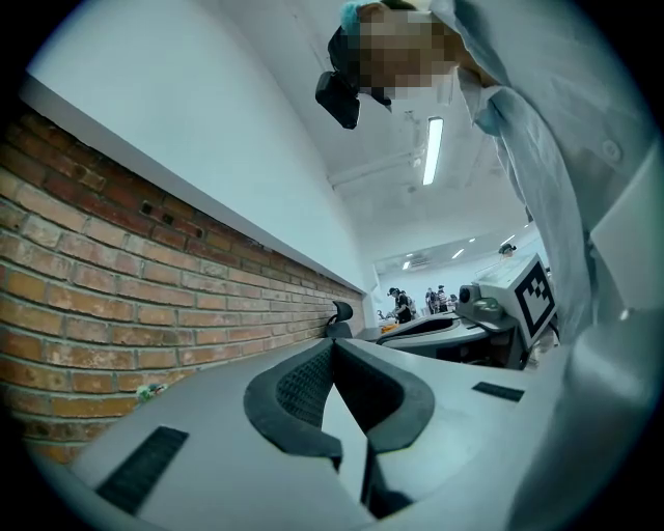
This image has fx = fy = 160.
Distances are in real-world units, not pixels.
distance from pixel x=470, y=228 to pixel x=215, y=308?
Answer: ~4169 millimeters
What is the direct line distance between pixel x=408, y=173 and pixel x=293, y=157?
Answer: ~2142 millimeters
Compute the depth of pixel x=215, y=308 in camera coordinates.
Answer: ~477 millimeters
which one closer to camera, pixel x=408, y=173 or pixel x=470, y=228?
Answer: pixel x=408, y=173
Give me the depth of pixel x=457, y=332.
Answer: ~124 millimeters
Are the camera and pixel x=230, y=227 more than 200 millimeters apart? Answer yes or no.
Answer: yes
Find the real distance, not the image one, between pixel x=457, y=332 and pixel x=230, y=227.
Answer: ~737 millimeters
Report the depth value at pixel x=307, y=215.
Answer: ~1094 millimeters
